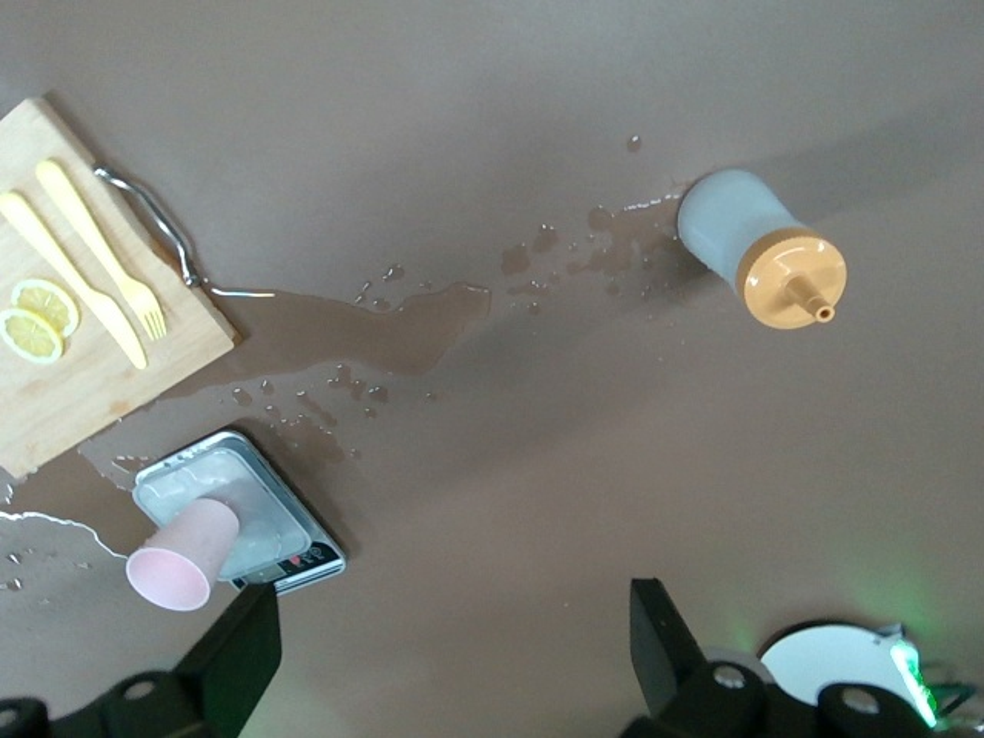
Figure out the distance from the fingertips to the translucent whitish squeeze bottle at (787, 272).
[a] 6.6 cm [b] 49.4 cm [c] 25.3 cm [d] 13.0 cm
c
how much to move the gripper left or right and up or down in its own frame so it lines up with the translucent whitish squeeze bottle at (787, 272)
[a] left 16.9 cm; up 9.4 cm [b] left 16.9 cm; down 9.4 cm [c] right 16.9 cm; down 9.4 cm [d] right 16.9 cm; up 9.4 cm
d
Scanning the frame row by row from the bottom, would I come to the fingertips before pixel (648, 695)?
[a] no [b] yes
a
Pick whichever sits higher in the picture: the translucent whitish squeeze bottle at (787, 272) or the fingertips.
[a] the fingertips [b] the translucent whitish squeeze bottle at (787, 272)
b
